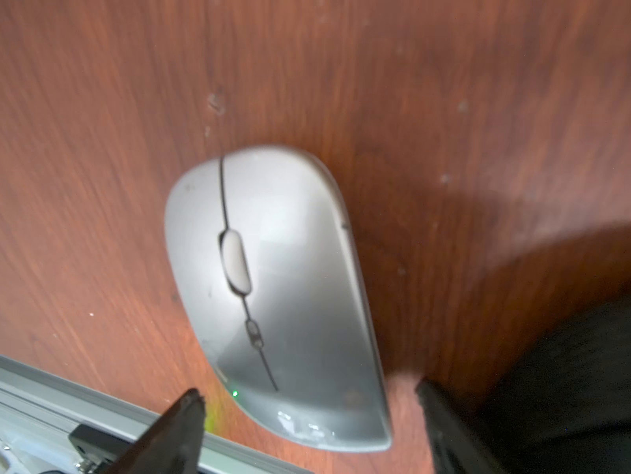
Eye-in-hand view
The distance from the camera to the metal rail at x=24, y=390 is 0.218 m.
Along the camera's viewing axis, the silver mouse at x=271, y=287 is 0.072 m out.
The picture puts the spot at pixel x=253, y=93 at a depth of 0.067 m.
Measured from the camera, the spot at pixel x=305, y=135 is 0.067 m away.
